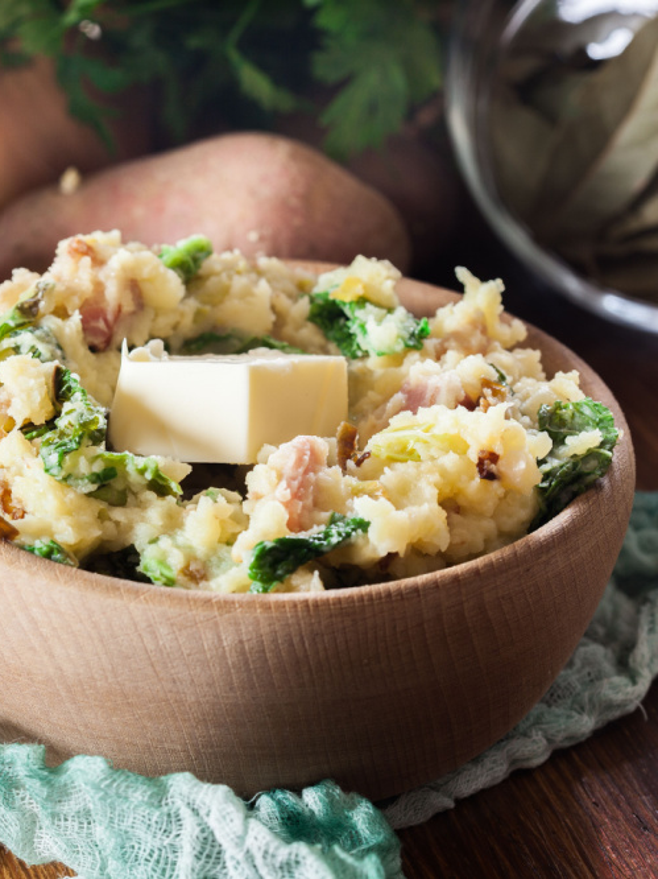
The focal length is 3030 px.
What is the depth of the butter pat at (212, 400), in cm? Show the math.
Opposite edges: (113, 397), (347, 415)
Actual size ≈ 4.6 cm
Size in pixels = √((347 - 113)² + (415 - 397)²) = 235 px
Distance = focal length · actual size / size in pixels = 3030 · 4.6 / 235 = 59.3 cm
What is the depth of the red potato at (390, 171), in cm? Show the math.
Opposite edges: (298, 111), (437, 258)
Actual size ≈ 5.2 cm
Size in pixels = √((437 - 298)² + (258 - 111)²) = 202 px
Distance = focal length · actual size / size in pixels = 3030 · 5.2 / 202 = 78.0 cm
